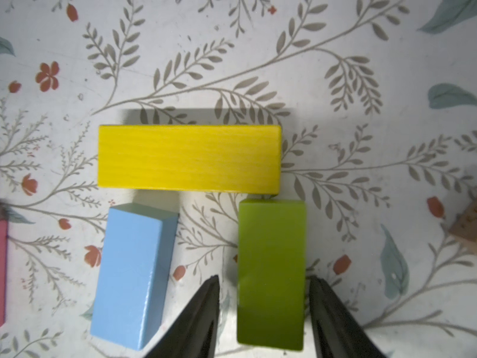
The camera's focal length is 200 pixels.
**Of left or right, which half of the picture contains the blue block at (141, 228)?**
left

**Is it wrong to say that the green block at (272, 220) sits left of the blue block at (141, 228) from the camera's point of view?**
yes

